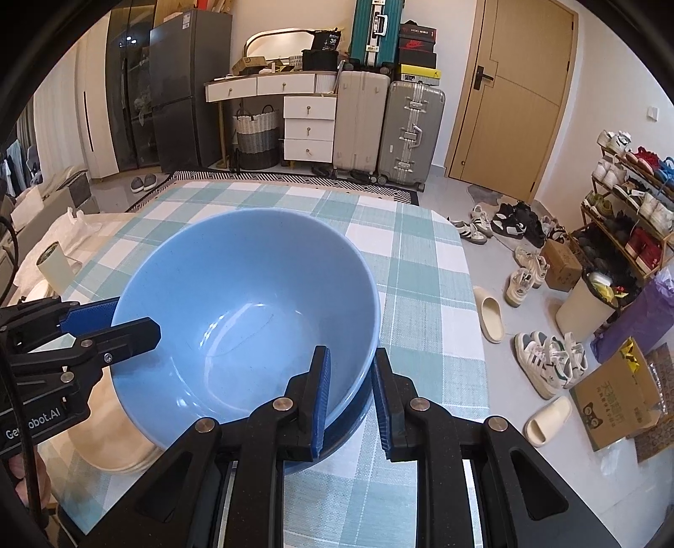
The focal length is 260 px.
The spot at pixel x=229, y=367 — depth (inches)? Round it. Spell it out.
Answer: seven inches
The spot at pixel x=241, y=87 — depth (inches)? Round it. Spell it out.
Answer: forty-six inches
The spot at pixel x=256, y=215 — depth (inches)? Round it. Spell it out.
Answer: seven inches
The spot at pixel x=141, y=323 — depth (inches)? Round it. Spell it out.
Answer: four inches
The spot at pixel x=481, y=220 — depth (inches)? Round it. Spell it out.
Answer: fifty-three inches
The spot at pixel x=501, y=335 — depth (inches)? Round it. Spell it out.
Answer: thirty-two inches
